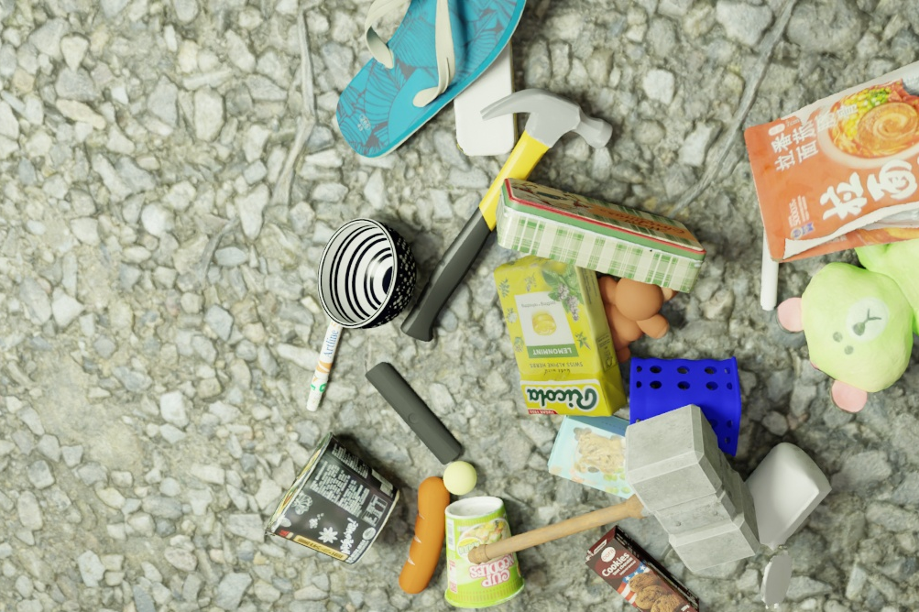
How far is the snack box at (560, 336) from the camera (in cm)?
91.7
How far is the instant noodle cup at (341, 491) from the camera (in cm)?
100.1
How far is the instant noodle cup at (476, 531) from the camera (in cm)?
101.2
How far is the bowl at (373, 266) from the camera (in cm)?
93.3
